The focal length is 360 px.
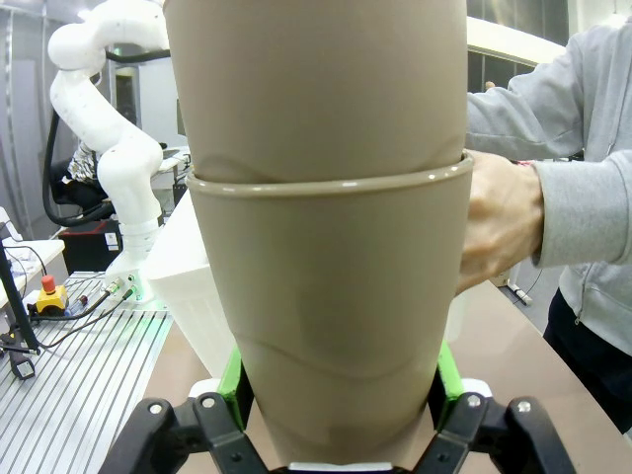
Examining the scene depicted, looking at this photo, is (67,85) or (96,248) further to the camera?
(96,248)

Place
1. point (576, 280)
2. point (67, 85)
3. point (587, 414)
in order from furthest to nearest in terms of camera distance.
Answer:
1. point (67, 85)
2. point (576, 280)
3. point (587, 414)

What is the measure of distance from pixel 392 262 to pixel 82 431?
65.0 centimetres

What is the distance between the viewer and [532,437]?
0.071 metres

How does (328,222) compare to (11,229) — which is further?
(11,229)

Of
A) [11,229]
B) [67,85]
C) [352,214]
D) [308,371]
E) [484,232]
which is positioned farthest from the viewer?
[11,229]

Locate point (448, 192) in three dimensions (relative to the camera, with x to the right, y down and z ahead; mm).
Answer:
(27, -12, 68)

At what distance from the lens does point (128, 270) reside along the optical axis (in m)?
0.817

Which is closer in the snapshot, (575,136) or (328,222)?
(328,222)

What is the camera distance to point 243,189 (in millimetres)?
63

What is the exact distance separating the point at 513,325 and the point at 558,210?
399 mm

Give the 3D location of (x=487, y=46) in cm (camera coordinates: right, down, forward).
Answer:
(300.0, -357.3, 502.0)

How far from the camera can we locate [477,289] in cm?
65.0

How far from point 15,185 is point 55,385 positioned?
346.3 cm

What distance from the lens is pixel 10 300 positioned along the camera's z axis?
17.41 inches

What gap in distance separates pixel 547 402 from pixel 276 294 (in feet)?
1.560

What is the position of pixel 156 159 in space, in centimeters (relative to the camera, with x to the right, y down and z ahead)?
(-38.1, -21.9, 77.6)

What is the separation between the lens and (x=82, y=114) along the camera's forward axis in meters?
0.665

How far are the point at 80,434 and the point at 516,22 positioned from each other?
727.3cm

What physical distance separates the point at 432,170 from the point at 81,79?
3.013 feet

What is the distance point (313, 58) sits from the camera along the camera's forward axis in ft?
0.167

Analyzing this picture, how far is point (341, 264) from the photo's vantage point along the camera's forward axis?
0.068 metres

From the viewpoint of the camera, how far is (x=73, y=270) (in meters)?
2.050
